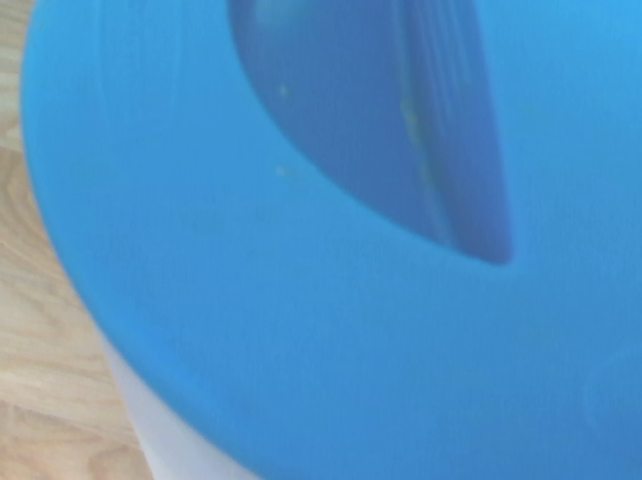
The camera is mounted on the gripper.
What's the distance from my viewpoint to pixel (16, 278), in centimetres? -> 38.6 centimetres.
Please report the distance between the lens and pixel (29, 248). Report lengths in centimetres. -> 39.4 centimetres.
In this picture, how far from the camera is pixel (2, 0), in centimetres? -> 46.8 centimetres.
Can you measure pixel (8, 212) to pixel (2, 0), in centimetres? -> 12.7 centimetres.
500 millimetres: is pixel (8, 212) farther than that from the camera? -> No.
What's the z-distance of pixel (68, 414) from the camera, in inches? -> 14.1 inches.
